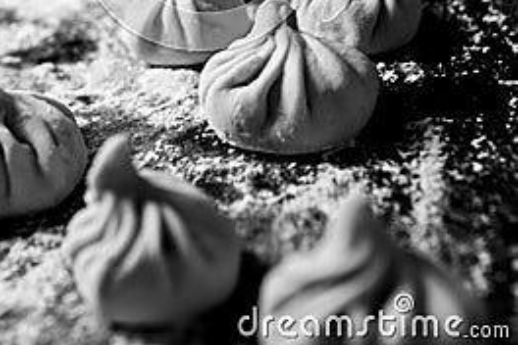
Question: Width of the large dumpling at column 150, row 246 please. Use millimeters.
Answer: Somewhere near 62 millimetres.

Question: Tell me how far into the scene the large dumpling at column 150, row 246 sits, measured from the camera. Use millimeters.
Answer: Approximately 644 millimetres.

